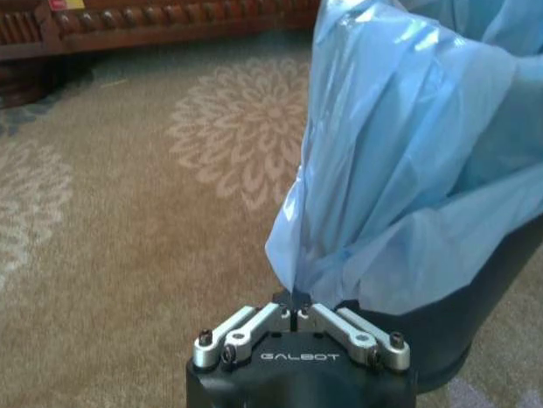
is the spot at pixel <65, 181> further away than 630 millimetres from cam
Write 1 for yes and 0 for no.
0
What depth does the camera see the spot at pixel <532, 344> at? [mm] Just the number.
333
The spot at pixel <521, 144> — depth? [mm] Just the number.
148
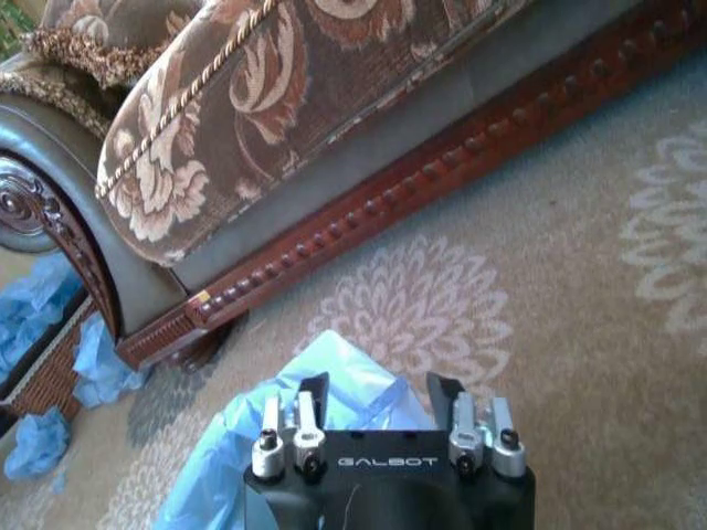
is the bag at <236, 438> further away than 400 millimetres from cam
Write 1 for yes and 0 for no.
0
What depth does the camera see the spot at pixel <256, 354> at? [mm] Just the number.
849
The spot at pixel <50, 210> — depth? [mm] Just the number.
703
